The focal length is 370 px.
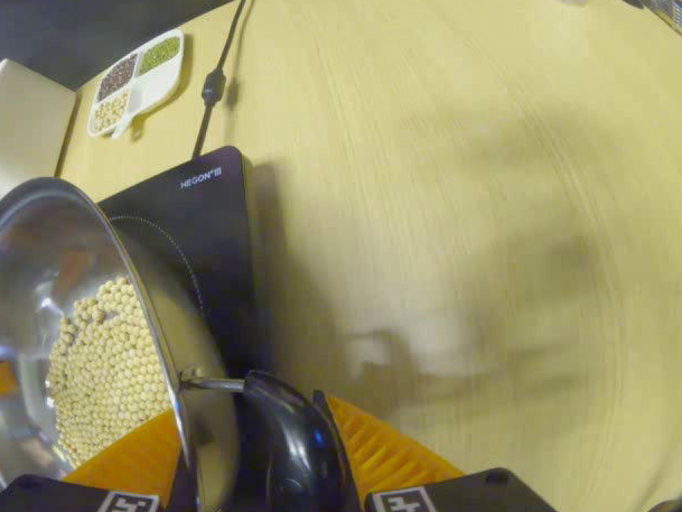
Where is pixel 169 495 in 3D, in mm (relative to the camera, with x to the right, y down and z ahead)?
(-39, 71, 65)

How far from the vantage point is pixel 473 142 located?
22.5 cm

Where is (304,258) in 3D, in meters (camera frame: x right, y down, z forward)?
(-0.024, 0.002, 0.238)

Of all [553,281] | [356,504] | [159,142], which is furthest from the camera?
[159,142]

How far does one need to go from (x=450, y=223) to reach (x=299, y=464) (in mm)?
176

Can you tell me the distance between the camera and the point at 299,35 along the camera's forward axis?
0.29m

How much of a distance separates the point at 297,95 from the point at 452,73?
0.13 metres

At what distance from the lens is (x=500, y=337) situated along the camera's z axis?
0.19 m

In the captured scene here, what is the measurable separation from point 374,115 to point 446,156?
0.07 meters

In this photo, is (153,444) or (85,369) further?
(85,369)

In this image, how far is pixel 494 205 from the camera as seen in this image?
0.21 m

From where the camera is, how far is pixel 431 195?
225 mm

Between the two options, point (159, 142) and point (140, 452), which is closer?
point (140, 452)

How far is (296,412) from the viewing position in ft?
0.32

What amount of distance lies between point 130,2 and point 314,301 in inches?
18.41

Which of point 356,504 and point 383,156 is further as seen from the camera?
point 383,156

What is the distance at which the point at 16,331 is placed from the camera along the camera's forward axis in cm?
20.0

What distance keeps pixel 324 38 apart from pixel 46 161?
0.40m

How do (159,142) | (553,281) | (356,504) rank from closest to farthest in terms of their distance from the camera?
(356,504) < (553,281) < (159,142)

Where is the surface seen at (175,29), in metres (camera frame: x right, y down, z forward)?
(-0.195, -0.342, 0.345)

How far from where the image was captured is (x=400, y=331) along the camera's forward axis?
0.21m

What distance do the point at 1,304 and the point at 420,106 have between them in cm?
37.5

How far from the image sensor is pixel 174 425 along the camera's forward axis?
0.348 feet
